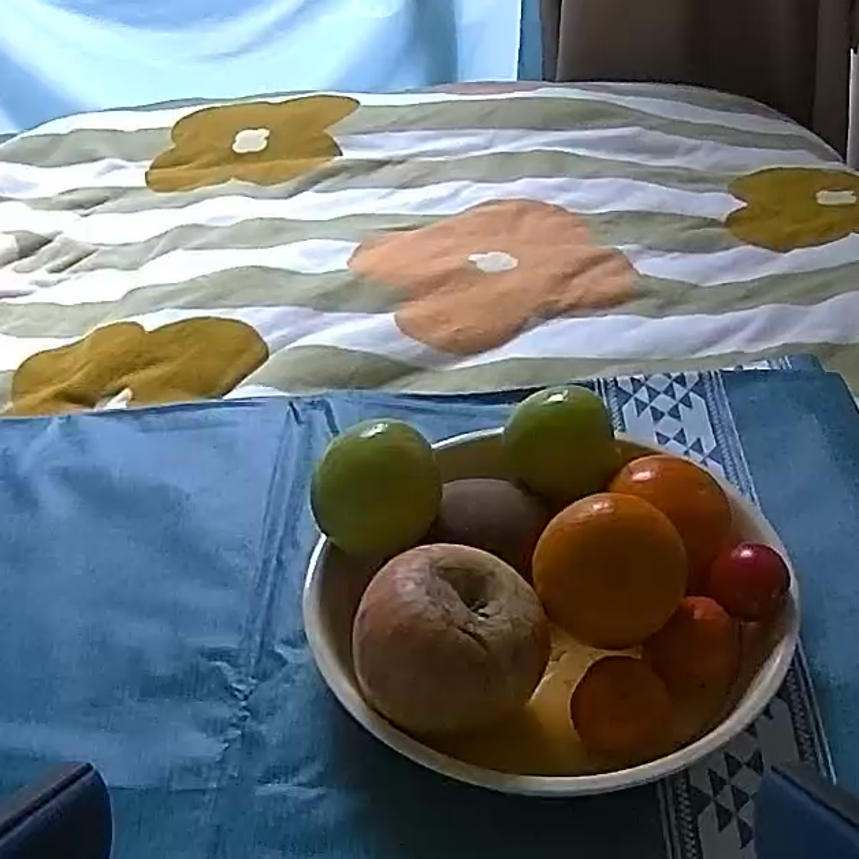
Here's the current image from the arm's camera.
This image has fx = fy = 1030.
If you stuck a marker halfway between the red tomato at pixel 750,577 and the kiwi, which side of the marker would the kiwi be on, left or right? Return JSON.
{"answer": "left"}
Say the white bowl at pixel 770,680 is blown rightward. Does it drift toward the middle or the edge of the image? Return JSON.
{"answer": "the edge"}
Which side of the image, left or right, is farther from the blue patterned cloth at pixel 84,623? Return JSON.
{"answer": "right"}
